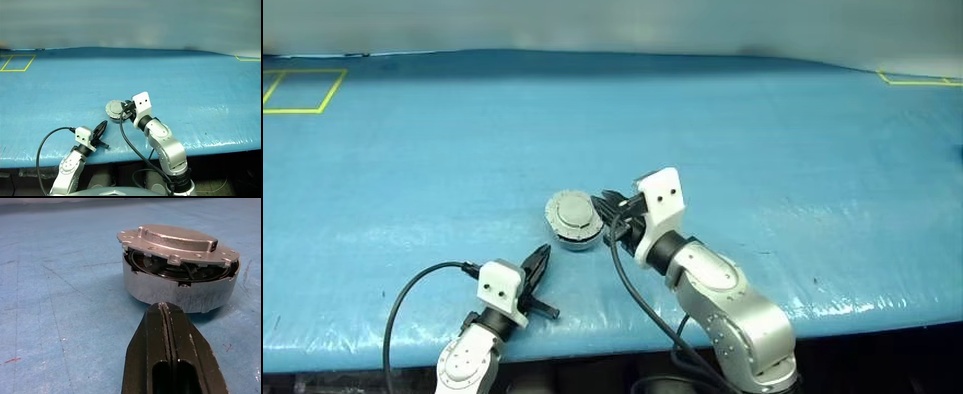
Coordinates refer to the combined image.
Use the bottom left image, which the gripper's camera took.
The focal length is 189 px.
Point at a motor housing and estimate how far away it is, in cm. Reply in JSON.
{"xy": [174, 292], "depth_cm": 11.6}
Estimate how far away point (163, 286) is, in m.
0.12
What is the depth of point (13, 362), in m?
0.10
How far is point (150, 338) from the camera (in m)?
0.07
